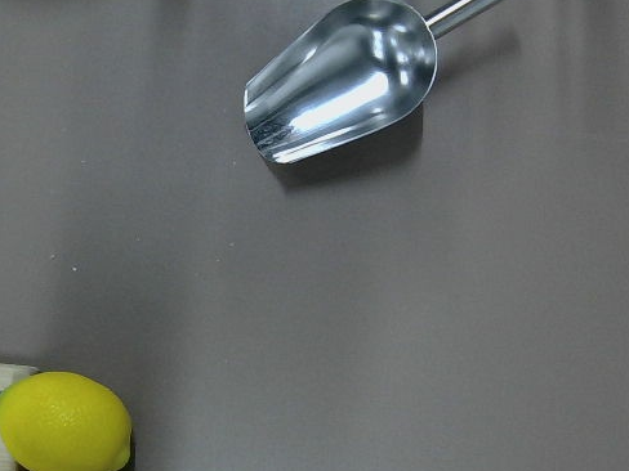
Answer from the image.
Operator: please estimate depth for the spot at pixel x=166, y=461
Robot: 0.416m.
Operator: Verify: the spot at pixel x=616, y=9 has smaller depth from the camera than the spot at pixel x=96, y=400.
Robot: No.
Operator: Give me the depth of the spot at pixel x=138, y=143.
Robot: 0.456m.
